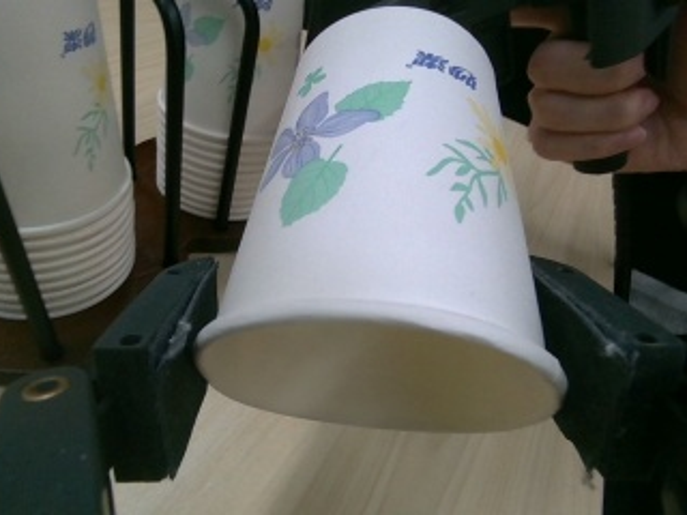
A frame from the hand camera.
Question: Is the cup @ column 391, row 226 nearer to the camera than the stacks @ column 16, row 151, or the other way round? Reply in plain English.
Answer: Pretty sure it's the cup.

Question: Is the point at column 606, row 387 nearer than 0.049m to the camera or not? Reply YES or NO.
Answer: NO

Question: is the point at column 338, row 121 more distant from the lens than the point at column 604, row 127
Reply YES or NO.
Answer: NO

Question: Find the depth of the point at column 258, row 237. In meters, please. Reply in plain English.
Answer: 0.067m, roughly.

Question: Give me the range from the camera to the point at column 243, row 74. In meters, please. Reply in plain English.
Answer: Roughly 0.188m.

